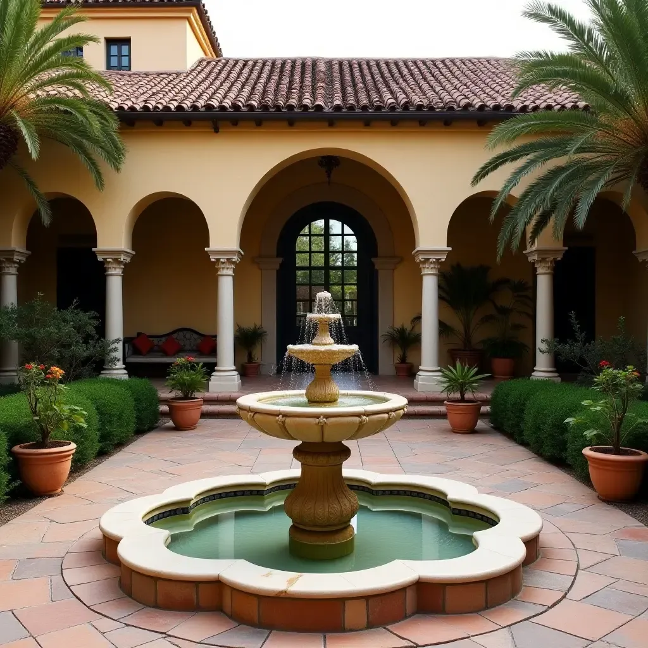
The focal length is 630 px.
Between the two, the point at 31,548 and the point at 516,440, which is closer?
the point at 31,548

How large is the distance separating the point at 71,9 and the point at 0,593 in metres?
10.1

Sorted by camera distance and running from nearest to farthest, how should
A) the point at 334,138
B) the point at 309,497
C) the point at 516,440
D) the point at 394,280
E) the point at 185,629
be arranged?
the point at 185,629 < the point at 309,497 < the point at 516,440 < the point at 334,138 < the point at 394,280

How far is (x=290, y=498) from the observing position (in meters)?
4.74

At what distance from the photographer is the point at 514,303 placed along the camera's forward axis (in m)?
15.1

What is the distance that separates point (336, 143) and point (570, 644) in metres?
10.1

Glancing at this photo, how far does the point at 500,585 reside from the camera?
3711mm

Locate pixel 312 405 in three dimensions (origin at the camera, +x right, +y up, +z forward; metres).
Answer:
(-0.09, -0.63, 4.86)

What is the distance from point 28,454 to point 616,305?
1356cm

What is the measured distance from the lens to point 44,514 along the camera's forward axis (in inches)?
222

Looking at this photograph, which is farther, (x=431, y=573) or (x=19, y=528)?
(x=19, y=528)

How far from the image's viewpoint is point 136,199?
39.2 ft

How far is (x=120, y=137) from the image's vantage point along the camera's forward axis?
1182cm

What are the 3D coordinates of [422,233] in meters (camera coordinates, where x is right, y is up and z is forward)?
(1.89, 1.73, 12.05)

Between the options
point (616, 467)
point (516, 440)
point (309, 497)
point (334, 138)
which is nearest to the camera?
point (309, 497)

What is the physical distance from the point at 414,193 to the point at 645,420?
6971 millimetres

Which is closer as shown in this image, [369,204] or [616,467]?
[616,467]

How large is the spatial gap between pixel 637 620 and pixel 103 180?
11108mm

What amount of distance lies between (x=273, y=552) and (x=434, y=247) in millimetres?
8476

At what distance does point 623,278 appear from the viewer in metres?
15.2

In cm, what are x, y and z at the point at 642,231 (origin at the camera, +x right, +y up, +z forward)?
(598, 174, 1181)

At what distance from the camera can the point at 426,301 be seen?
39.7 ft

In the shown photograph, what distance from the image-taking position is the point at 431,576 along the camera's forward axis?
360cm
